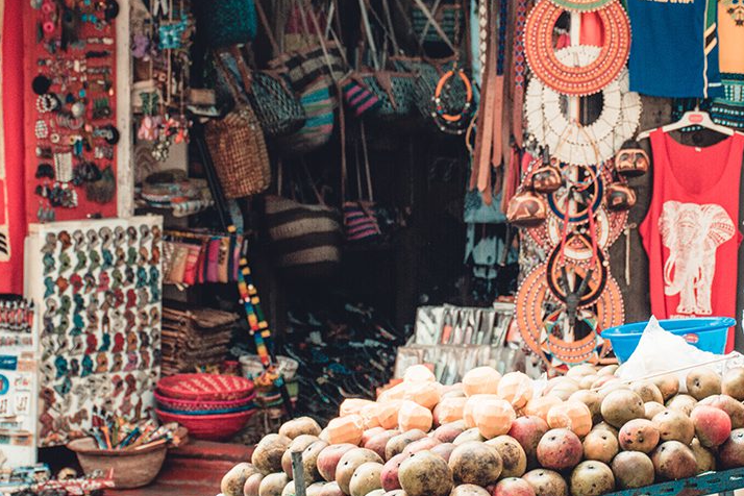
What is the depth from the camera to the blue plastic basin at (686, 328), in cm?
453.9
